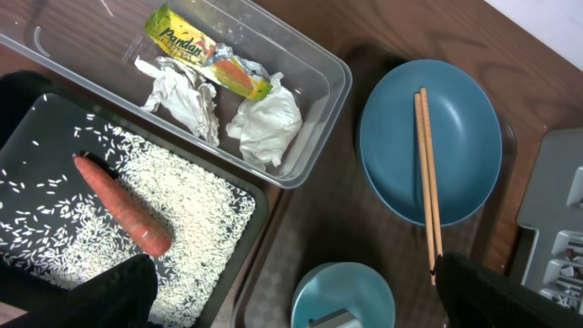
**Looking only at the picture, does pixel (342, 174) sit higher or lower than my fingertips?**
higher

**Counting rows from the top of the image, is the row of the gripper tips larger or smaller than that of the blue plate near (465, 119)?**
larger

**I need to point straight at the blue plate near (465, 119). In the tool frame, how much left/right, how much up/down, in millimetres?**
right by 234 millimetres, down by 50 millimetres

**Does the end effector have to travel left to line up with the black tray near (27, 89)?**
yes

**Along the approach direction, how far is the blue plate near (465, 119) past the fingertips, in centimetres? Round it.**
32 centimetres

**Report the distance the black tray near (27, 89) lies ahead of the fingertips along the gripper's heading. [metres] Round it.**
0.21 metres

